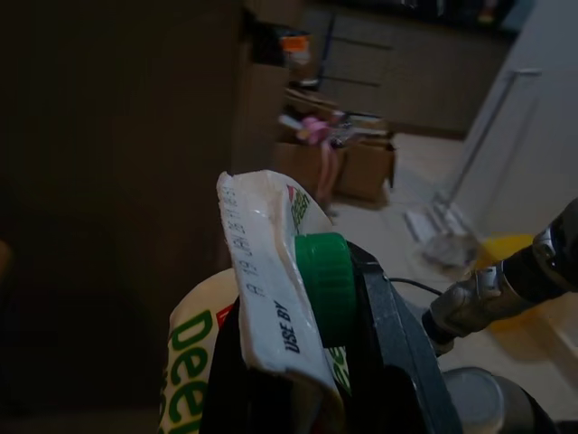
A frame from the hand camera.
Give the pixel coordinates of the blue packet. Not in this picture
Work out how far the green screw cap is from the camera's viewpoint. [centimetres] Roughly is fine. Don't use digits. Eight centimetres
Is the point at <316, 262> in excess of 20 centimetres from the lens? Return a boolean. False
